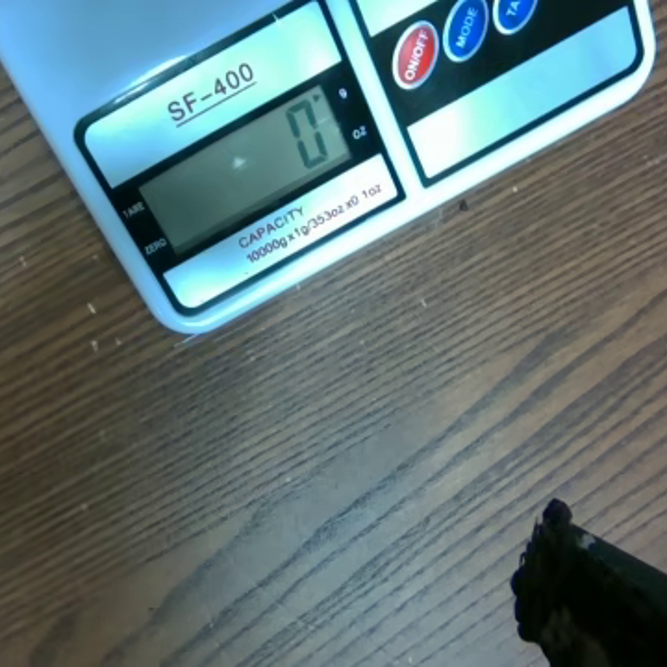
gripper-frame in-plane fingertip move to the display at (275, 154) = 1 cm right, 5 cm up
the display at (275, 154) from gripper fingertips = 10 cm
